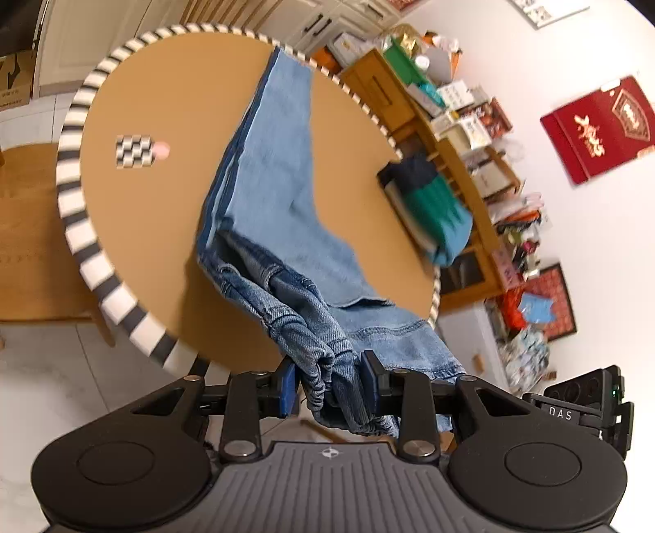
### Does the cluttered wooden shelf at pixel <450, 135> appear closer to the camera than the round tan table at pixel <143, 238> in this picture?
no

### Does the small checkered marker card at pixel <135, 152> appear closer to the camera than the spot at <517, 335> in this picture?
yes

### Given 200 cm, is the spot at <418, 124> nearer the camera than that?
yes

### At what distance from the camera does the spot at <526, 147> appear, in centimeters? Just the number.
115.2

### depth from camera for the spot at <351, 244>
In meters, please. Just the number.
0.547

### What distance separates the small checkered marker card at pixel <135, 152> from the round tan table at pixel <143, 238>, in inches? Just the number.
4.9

